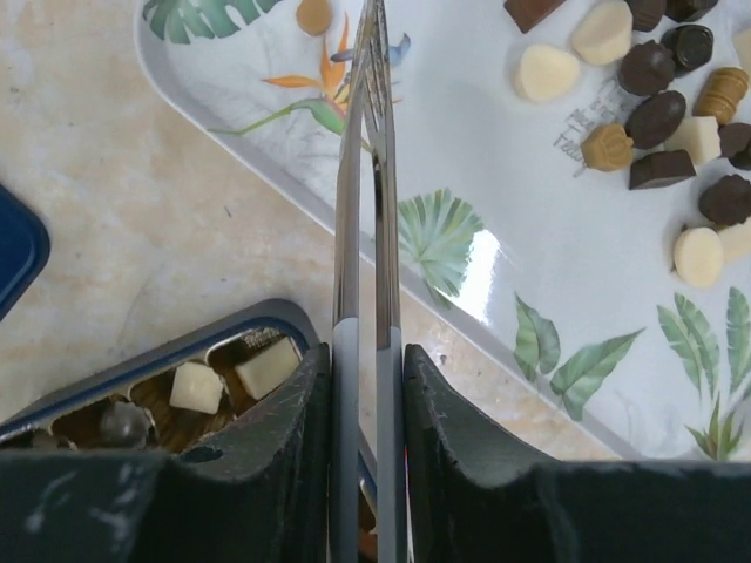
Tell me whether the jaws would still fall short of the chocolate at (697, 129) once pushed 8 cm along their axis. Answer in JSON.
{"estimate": true}
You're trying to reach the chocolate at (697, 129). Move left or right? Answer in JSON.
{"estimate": "right"}
